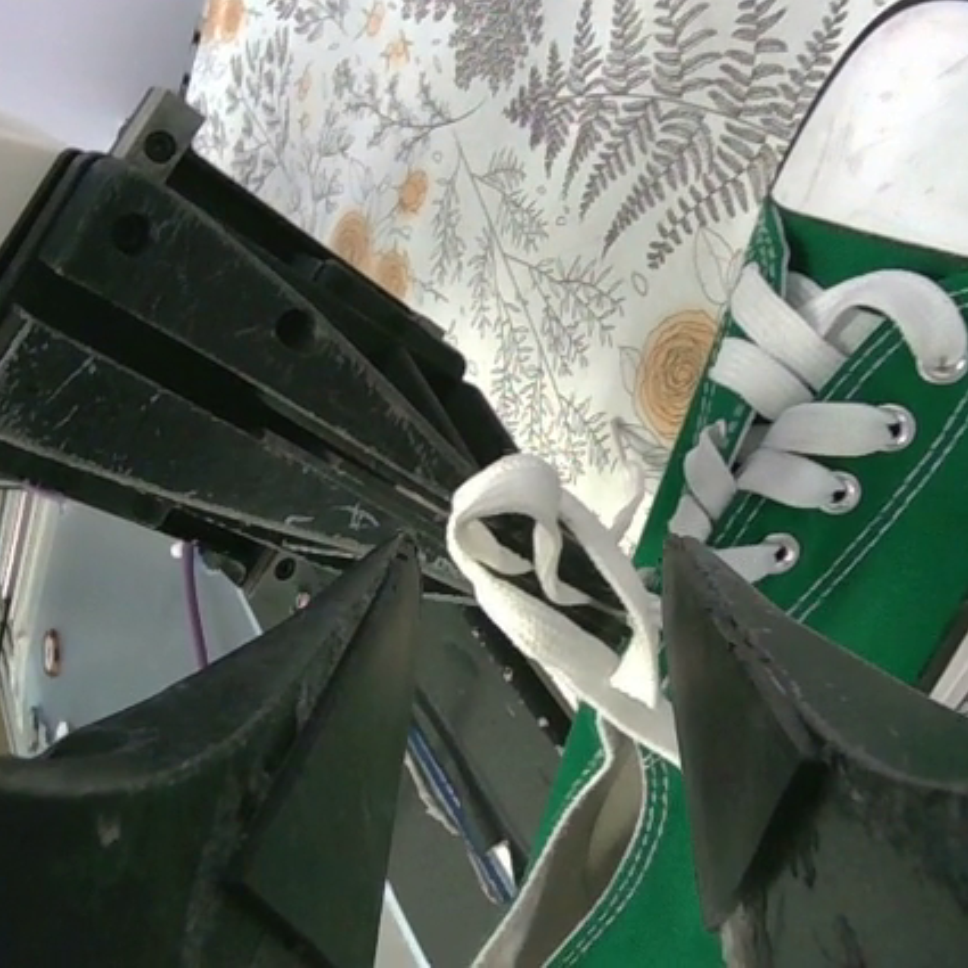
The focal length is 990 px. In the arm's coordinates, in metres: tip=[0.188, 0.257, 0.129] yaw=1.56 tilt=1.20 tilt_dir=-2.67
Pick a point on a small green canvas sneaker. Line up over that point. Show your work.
Small green canvas sneaker: at (914, 431)
Going straight down, the gripper lands at: (862, 544)
Offset right in the image ≈ 0.013 m
Offset up in the image ≈ 0.023 m
Image right, in the arm's axes = (cos(yaw), sin(yaw)) = (cos(1.56), sin(1.56)) = (0.011, 1.000)
Image up, in the arm's axes = (-sin(yaw), cos(yaw)) = (-1.000, 0.011)
Move = offset right · image right + offset up · image up = 0.013 · (0.011, 1.000) + 0.023 · (-1.000, 0.011) = (-0.023, 0.013) m
New position = tip + move = (0.188, 0.257) + (-0.023, 0.013) = (0.165, 0.270) m
Length of the move = √((-0.023)² + 0.013²) = 0.026 m
Lined up to begin with (within 0.02 m)? 0.026 ≥ 0.02, so no
